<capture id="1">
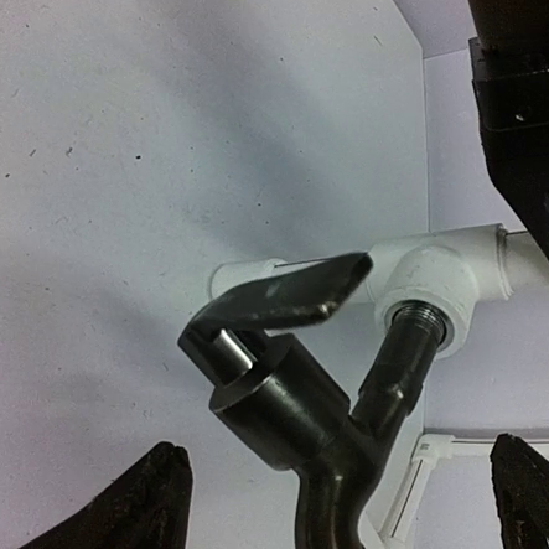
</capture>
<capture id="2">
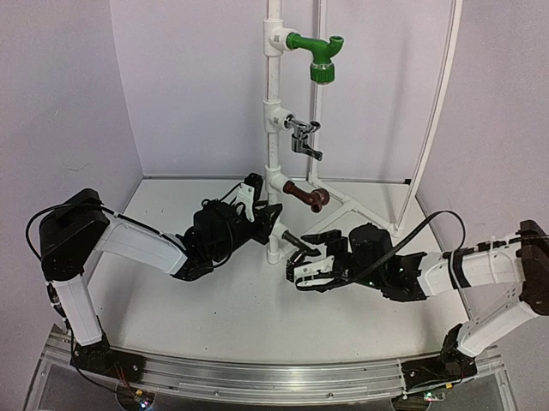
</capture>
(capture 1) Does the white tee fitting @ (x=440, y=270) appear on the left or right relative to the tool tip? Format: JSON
{"estimate": "right"}

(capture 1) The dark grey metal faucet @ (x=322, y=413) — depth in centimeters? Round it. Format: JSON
{"estimate_cm": 10}

